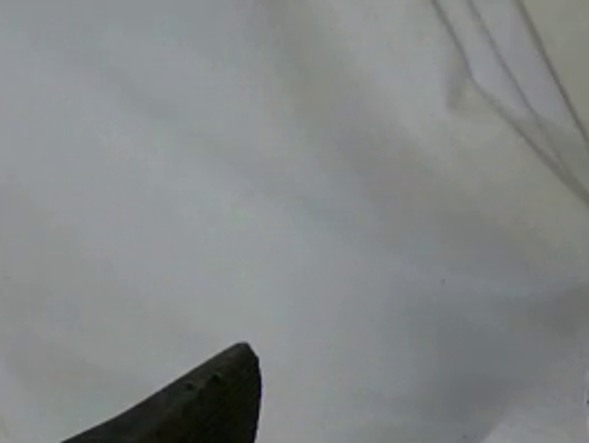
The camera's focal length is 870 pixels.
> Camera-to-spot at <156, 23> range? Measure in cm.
22.7 cm.
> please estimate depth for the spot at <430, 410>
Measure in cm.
24.7 cm.
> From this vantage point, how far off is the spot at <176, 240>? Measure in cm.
24.2 cm.
